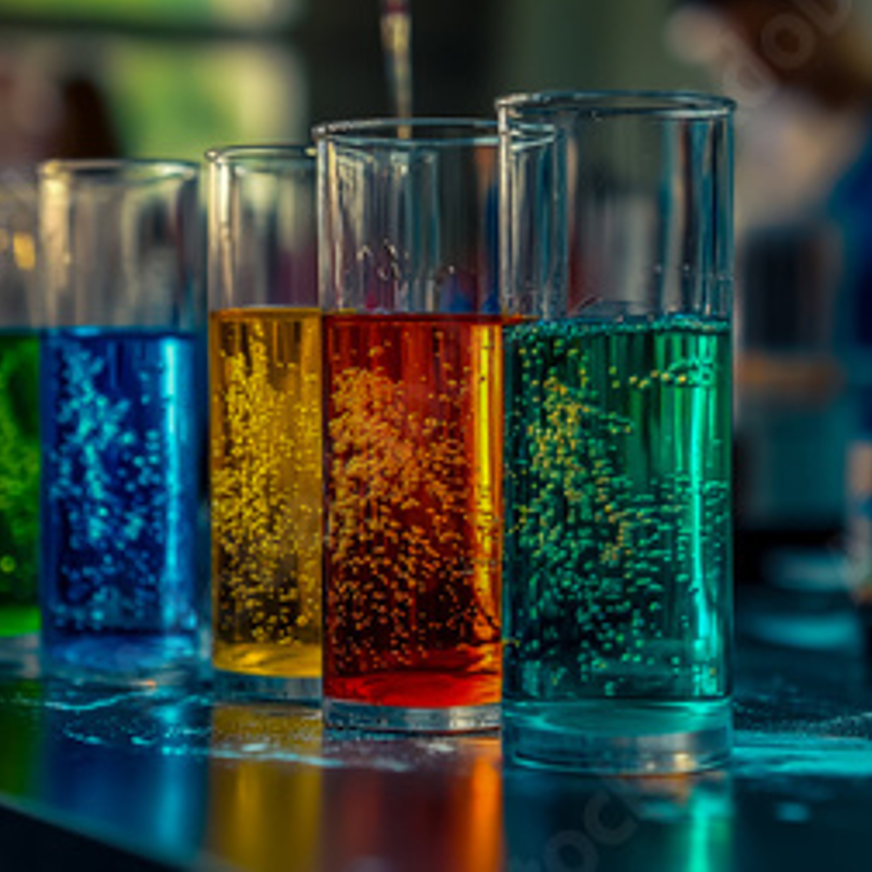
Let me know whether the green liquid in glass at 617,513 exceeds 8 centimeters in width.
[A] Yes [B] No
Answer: [B] No
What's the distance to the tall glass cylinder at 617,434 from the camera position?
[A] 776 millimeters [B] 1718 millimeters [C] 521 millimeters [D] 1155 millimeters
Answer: [A] 776 millimeters
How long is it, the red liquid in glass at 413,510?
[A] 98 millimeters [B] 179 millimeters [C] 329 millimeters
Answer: [A] 98 millimeters
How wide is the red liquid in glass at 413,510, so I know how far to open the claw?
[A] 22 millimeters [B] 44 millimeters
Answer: [B] 44 millimeters
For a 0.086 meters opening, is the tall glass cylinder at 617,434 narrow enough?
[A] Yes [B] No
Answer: [A] Yes
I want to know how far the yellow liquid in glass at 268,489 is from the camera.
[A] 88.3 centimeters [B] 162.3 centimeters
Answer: [A] 88.3 centimeters
